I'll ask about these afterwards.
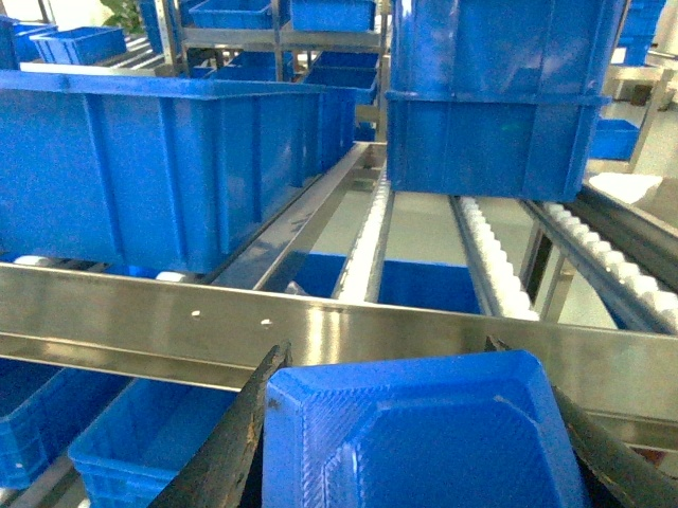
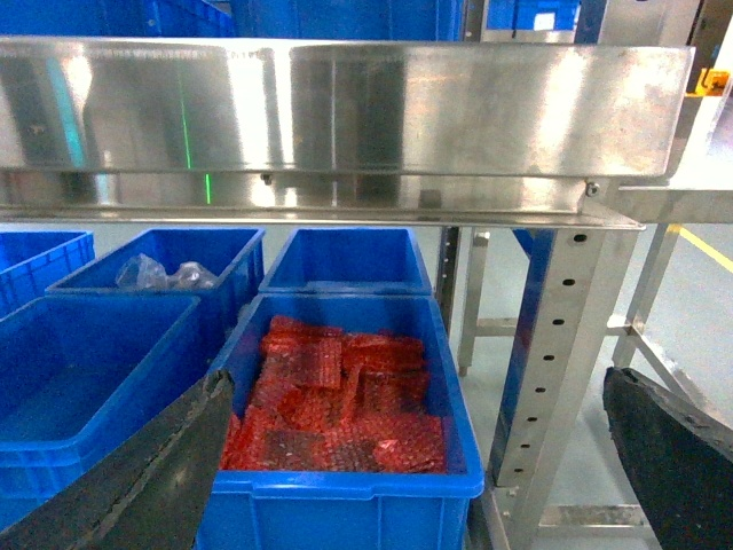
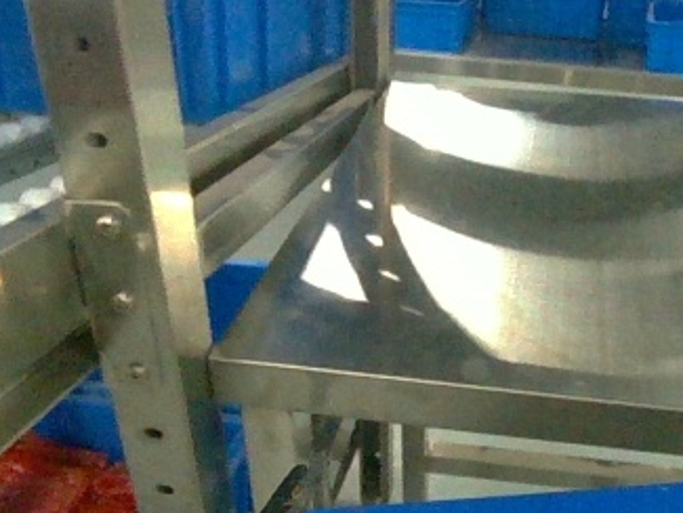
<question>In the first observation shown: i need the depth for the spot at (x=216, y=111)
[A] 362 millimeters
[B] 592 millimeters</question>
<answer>[A] 362 millimeters</answer>
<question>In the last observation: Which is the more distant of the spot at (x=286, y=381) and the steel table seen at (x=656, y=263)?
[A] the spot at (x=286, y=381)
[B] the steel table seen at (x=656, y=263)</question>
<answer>[B] the steel table seen at (x=656, y=263)</answer>
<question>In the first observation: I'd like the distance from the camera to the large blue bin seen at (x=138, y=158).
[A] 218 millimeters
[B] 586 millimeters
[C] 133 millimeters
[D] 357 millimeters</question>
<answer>[D] 357 millimeters</answer>
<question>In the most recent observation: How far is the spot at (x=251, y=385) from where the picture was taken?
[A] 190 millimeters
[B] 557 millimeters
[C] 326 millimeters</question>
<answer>[B] 557 millimeters</answer>
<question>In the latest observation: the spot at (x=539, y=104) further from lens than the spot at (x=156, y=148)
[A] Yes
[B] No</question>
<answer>[A] Yes</answer>
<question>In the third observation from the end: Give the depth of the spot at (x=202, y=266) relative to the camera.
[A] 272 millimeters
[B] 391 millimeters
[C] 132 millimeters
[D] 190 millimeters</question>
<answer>[B] 391 millimeters</answer>
